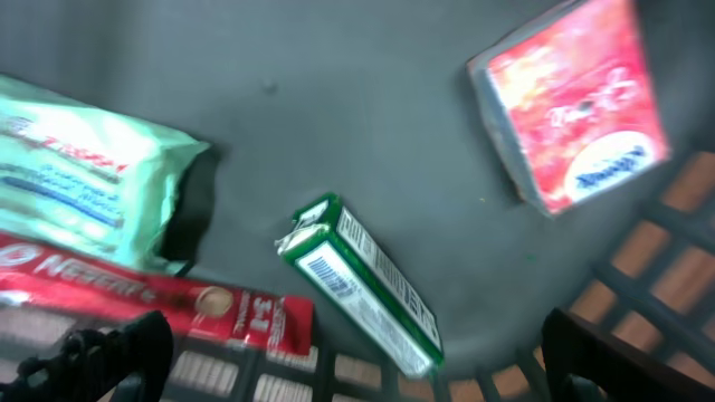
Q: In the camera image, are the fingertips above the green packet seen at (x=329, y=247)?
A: no
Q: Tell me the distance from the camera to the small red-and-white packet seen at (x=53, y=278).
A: roughly 14.6 cm
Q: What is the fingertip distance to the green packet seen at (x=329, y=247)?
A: roughly 5.5 cm
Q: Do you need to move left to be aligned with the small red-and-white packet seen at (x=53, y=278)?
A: yes
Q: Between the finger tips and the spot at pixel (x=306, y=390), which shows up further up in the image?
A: the finger tips
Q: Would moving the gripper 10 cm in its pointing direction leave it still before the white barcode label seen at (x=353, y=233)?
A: no
